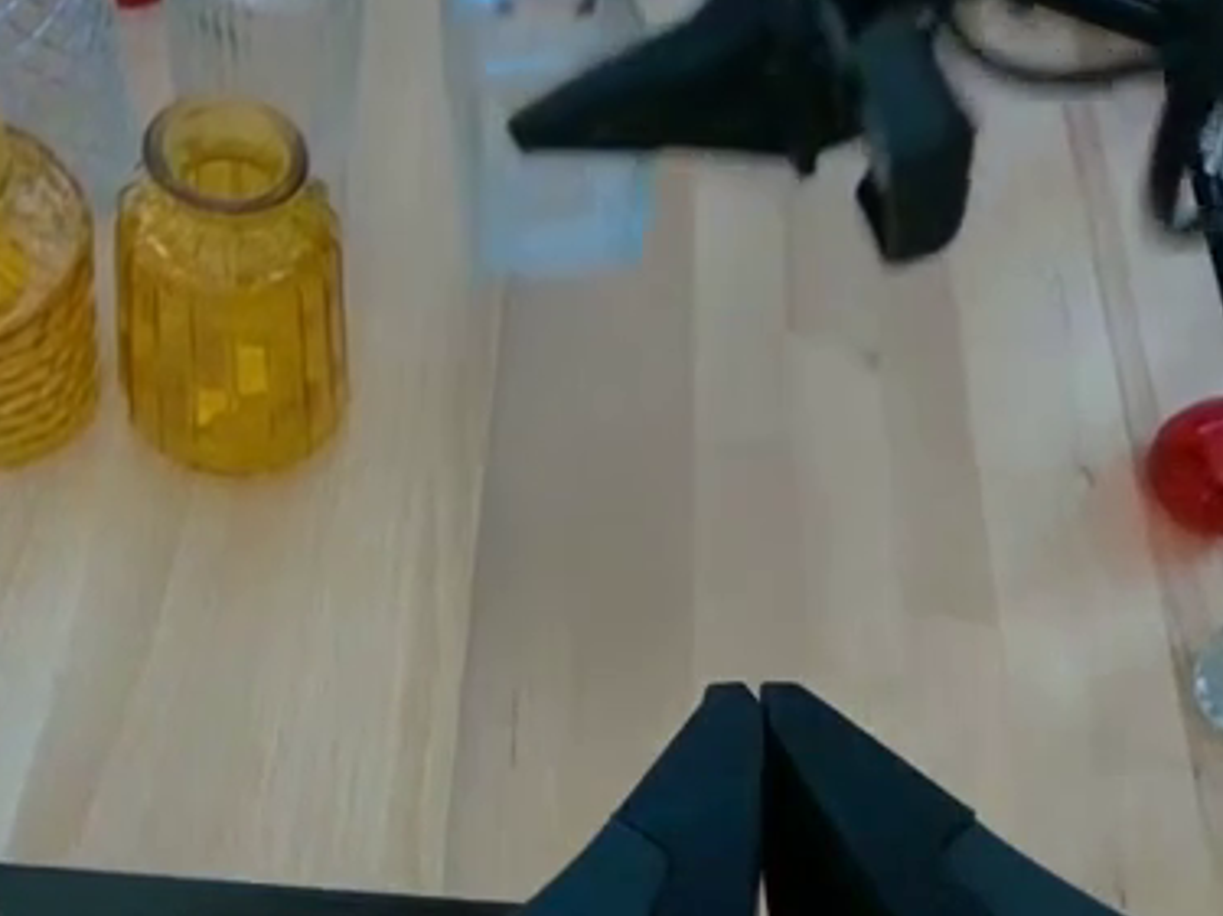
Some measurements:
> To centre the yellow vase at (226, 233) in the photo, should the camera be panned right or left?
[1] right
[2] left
2
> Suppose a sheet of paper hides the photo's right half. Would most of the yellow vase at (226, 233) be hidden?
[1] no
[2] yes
1
